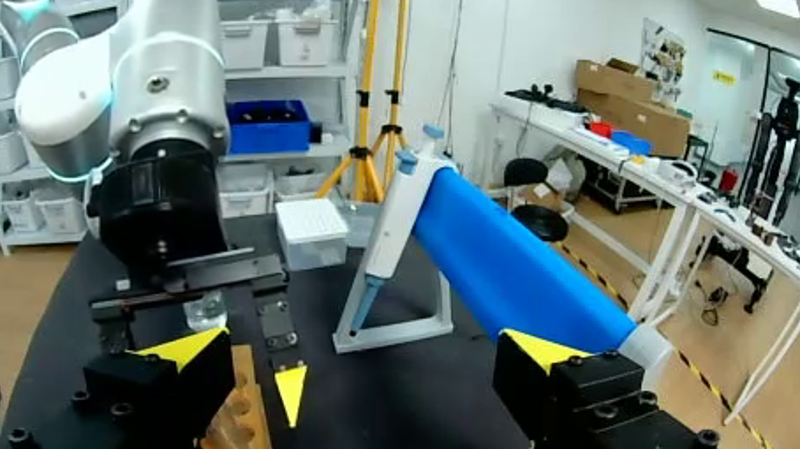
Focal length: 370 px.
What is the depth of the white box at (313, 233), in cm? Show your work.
Real size: about 11.0 cm
Opposite edges: (281, 238), (347, 228)
Size in pixels = sqrt((347 - 281)^2 + (238 - 228)^2) = 67 px
Depth = focal length * real size / size in pixels = 370 * 11.0 / 67 = 60.7 cm
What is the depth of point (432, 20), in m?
2.29
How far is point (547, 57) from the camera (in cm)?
269.0
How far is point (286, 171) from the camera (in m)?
2.34
